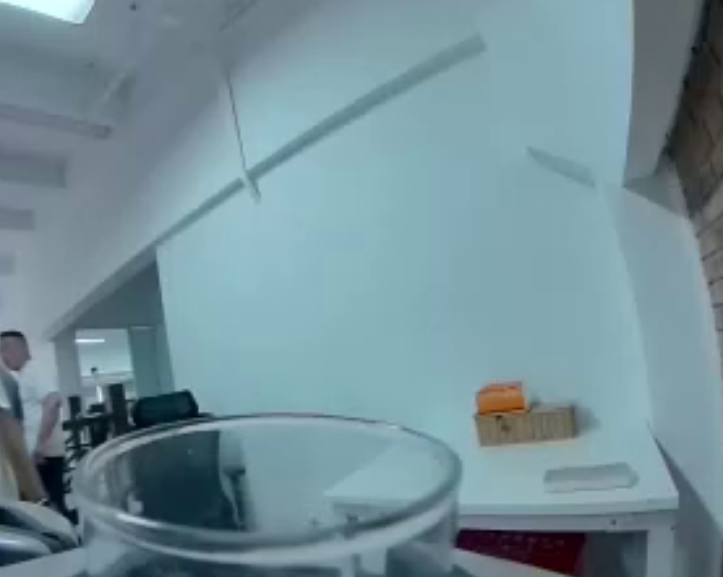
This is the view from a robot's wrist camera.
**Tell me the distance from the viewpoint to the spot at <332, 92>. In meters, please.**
approximately 1.612 m

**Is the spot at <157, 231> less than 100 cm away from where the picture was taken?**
nope

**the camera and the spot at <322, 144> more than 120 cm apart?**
yep

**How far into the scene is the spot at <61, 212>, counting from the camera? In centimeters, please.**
approximately 320.4 cm

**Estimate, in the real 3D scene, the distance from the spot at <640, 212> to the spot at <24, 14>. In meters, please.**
approximately 3.058 m

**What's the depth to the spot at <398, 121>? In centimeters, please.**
approximately 150.8 cm

